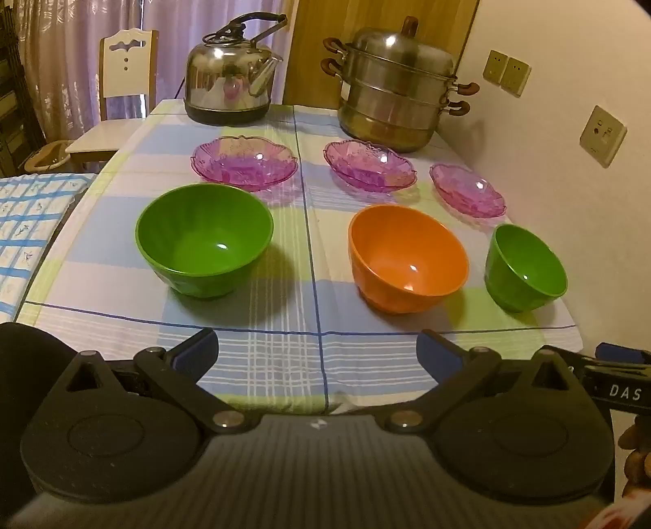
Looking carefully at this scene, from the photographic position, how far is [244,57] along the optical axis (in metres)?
0.56

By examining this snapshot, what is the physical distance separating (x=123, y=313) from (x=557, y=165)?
0.78 metres

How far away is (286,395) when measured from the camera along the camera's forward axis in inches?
10.94

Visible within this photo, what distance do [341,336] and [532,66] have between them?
72.7 centimetres

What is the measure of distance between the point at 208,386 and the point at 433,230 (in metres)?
0.33

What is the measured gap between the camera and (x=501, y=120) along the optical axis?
0.61m

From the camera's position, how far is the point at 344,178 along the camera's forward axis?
0.52 metres

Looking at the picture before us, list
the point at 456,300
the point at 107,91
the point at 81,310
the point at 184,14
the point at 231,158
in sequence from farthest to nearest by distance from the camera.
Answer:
the point at 107,91 → the point at 184,14 → the point at 231,158 → the point at 456,300 → the point at 81,310

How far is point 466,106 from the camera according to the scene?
24.32 inches

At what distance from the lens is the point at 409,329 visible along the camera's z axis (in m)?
0.35

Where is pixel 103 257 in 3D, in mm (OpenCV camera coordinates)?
(-293, -1, 342)

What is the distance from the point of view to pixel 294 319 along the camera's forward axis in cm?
34.3

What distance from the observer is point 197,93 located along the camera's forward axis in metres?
0.61

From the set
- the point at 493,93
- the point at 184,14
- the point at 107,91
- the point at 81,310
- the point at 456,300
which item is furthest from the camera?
the point at 107,91

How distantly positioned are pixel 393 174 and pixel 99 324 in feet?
1.87

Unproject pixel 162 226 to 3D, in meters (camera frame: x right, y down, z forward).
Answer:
(-0.190, -0.038, 0.335)

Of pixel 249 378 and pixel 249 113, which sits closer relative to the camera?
pixel 249 378

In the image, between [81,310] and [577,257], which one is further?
[577,257]

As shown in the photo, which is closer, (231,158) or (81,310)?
(81,310)

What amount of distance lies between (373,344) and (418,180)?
1.400ft

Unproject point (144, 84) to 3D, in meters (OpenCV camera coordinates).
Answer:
(-0.966, -0.969, 1.288)

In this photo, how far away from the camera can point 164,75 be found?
135.8 cm

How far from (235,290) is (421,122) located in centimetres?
57.1
